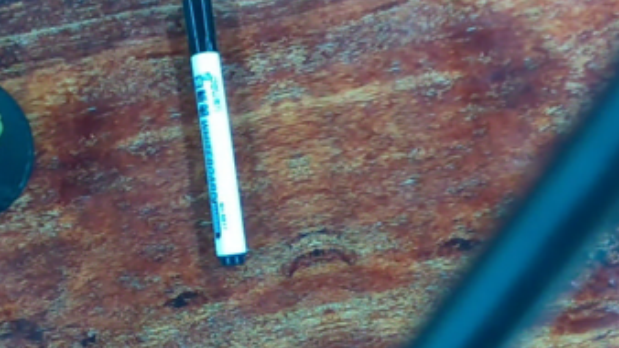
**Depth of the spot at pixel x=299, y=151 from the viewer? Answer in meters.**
0.456

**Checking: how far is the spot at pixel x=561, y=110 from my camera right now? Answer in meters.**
0.470

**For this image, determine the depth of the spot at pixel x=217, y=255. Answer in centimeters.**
43.7

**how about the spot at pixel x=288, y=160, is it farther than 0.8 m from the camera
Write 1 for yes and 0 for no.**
0

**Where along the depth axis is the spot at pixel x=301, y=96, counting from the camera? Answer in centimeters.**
45.9

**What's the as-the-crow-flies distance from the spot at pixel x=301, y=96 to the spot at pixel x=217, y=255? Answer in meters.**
0.099

